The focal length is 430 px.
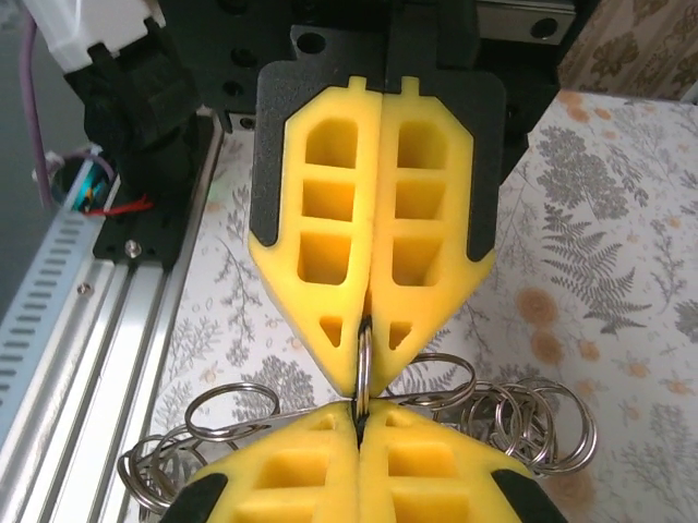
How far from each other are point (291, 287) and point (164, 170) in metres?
0.344

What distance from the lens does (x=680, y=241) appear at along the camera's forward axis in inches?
18.24

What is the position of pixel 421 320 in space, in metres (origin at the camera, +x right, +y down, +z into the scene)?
(0.014, 0.012, 0.087)

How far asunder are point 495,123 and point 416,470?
69 millimetres

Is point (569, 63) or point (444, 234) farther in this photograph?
point (569, 63)

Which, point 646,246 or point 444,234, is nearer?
point 444,234

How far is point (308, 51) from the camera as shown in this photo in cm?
9.6

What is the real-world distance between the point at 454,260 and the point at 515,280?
35.1cm

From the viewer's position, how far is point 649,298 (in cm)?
41.6

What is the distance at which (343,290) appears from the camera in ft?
0.282

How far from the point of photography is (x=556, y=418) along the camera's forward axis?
1.112ft

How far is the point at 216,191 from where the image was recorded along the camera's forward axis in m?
0.432

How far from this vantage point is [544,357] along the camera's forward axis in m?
0.368

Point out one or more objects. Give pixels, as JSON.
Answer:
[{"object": "ring", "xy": [363, 364]}]

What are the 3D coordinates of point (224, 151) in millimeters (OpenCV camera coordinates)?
(-140, -119, 463)

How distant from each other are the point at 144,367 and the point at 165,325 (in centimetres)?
3.7

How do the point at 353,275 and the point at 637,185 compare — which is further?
the point at 637,185

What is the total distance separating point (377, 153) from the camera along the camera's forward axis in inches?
3.42
